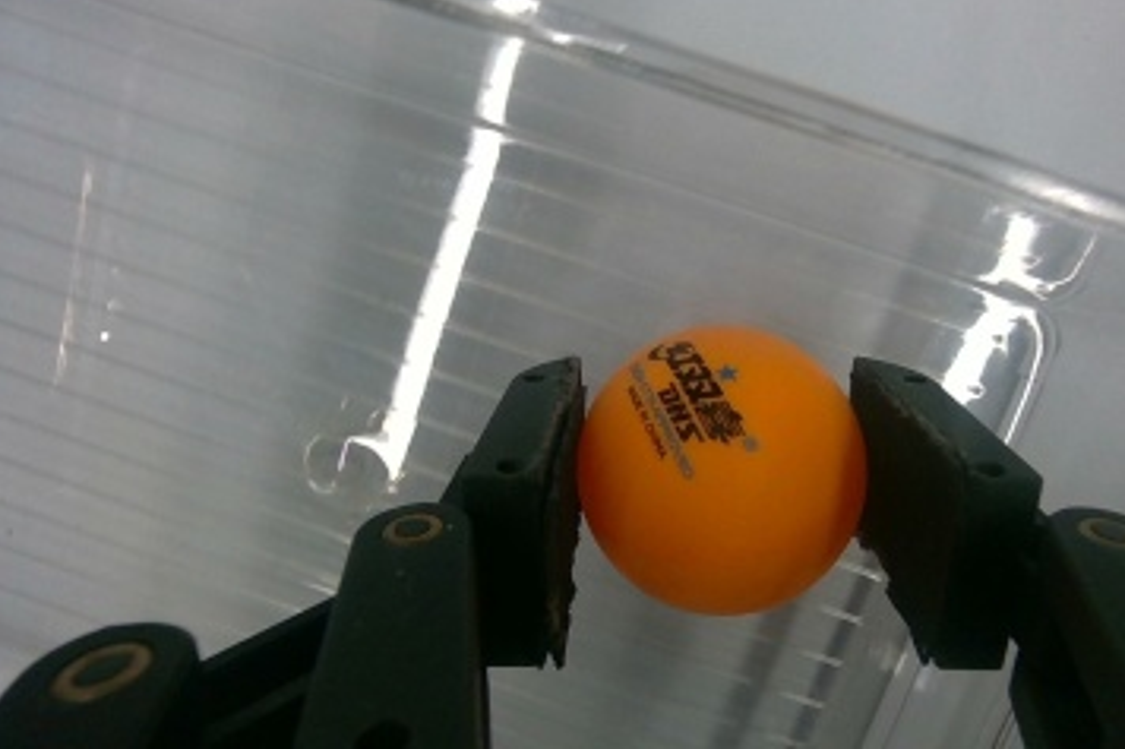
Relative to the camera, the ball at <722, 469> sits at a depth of 7.9 cm.
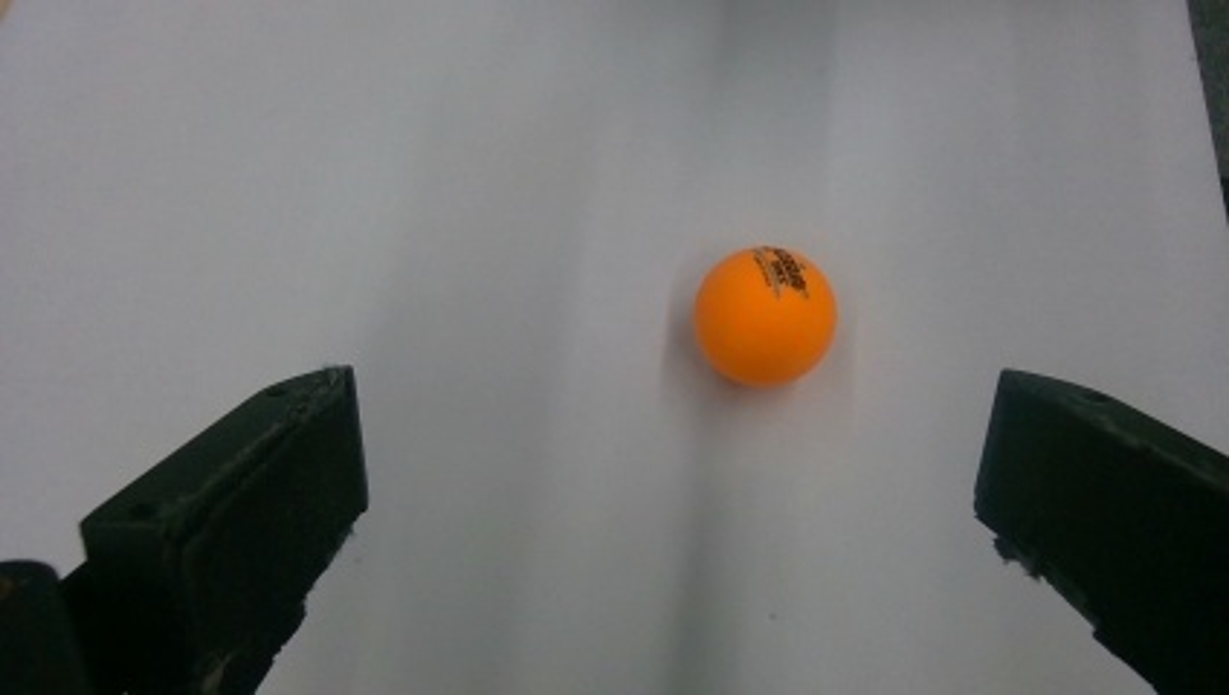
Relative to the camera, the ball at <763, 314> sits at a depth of 16.5 cm.
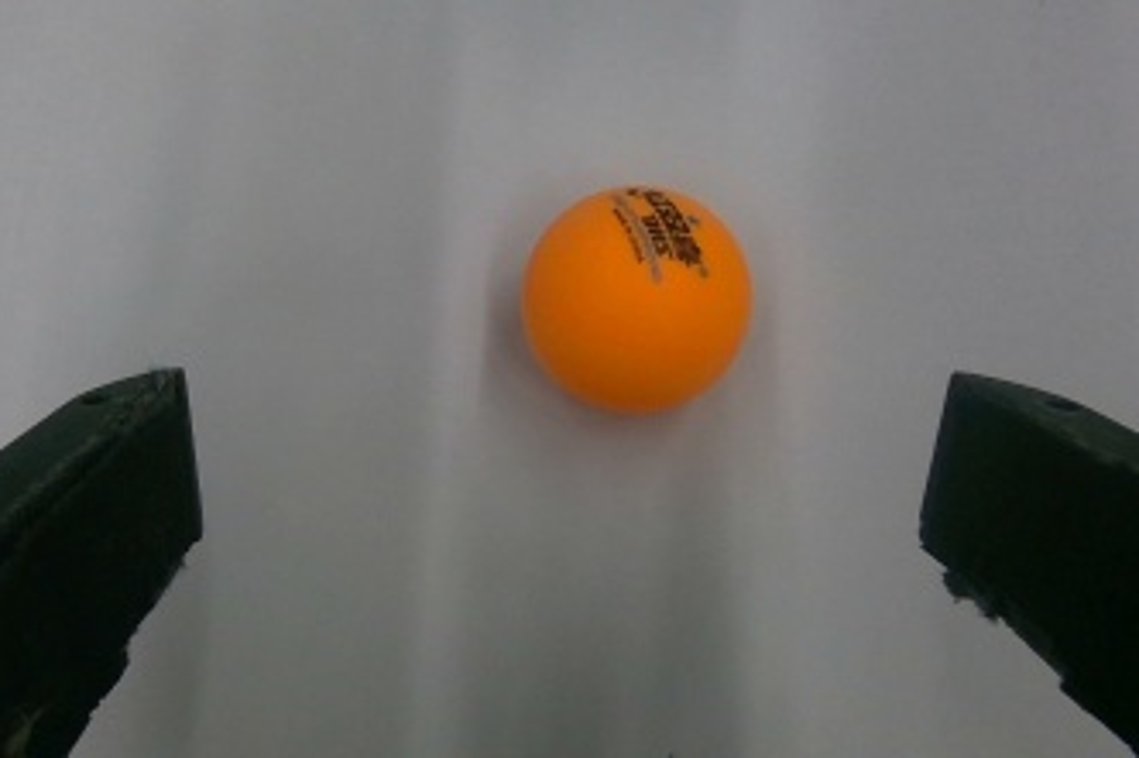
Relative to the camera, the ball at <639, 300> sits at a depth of 11.5 cm.
